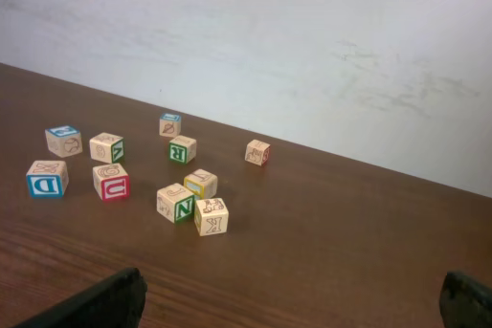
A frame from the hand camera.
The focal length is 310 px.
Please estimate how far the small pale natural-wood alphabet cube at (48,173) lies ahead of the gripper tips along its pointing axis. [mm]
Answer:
230 mm
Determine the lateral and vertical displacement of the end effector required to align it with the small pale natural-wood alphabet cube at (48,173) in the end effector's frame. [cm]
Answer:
26.6 cm to the left and 7.0 cm down
